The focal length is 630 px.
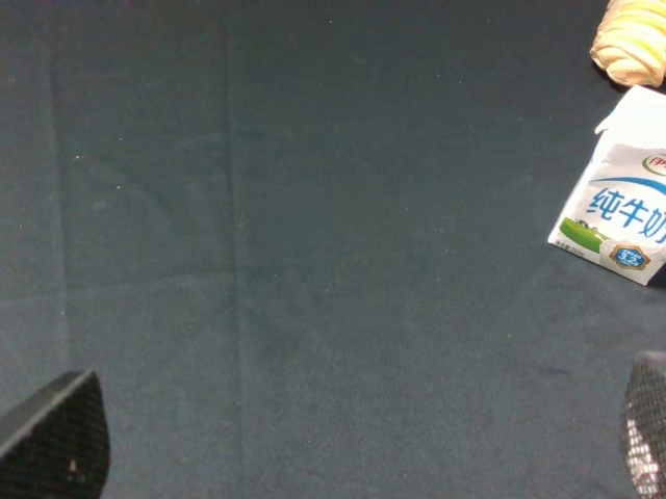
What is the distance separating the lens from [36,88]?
18.99 inches

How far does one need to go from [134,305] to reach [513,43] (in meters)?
0.354

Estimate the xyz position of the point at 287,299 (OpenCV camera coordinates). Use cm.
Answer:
(-2.7, 3.3, 39.0)

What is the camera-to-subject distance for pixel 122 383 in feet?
1.189

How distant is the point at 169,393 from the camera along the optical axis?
1.179 ft

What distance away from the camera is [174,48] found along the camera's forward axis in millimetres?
507

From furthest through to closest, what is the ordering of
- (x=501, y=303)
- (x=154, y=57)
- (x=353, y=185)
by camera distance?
(x=154, y=57) → (x=353, y=185) → (x=501, y=303)

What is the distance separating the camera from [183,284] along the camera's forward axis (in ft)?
1.298

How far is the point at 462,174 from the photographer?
17.40 inches

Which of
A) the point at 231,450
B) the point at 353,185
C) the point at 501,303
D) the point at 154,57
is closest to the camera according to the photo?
the point at 231,450

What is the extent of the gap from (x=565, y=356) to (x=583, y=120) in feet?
0.624

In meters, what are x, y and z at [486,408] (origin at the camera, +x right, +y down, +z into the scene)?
(0.087, 0.091, 0.356)

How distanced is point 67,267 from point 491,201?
0.280 m

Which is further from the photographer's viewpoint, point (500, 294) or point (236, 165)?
point (236, 165)

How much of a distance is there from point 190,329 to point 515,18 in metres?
0.367

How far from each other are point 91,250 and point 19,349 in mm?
74

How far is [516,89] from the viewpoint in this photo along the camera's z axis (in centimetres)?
48.5

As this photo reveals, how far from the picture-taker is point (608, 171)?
0.346 metres

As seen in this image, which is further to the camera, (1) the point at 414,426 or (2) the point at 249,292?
(2) the point at 249,292

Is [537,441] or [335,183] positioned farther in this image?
[335,183]

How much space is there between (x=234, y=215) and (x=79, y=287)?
0.347 ft

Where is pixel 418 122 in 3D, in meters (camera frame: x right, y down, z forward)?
(0.064, -0.091, 0.467)

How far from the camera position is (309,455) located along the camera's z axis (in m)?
0.342
